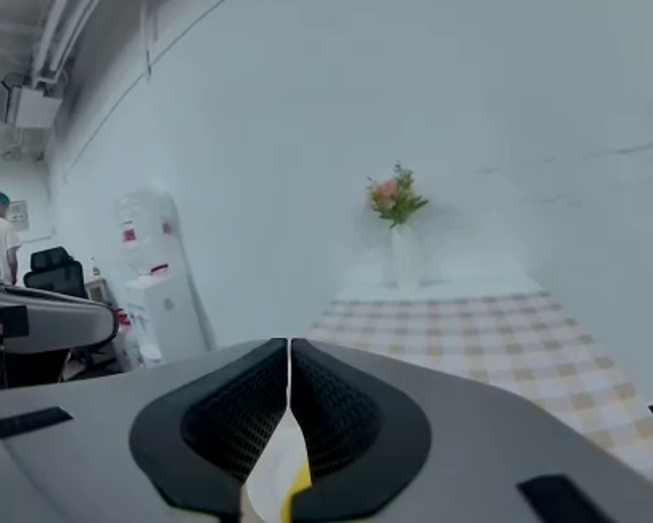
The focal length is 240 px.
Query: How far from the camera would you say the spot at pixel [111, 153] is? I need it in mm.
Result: Somewhere near 1176 mm.
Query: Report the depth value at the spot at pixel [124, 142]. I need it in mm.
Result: 1091 mm or so.
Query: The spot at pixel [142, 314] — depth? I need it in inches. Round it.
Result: Approximately 42 in.
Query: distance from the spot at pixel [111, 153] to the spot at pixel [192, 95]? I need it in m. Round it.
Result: 0.93 m or so.
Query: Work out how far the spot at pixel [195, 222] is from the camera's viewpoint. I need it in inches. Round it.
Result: Depth: 42 in.
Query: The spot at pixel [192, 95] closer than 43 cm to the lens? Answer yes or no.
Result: No.
